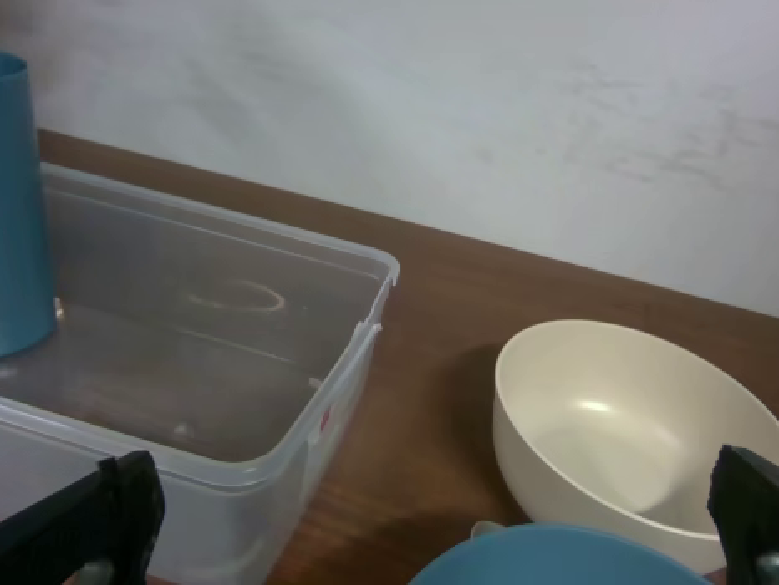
Question: Moving the container at (199, 366) which way, right or left, would make it less off-centre in the picture?
Answer: right

Question: If this photo were cropped to just its right half, would most of the container at (199, 366) survive the crop?
Answer: no

